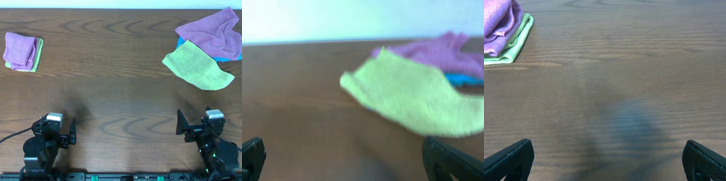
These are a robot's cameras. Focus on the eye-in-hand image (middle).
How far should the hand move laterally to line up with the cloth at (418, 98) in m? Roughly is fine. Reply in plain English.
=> From here, 0.14 meters to the right.
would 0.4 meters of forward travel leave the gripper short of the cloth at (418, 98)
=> No
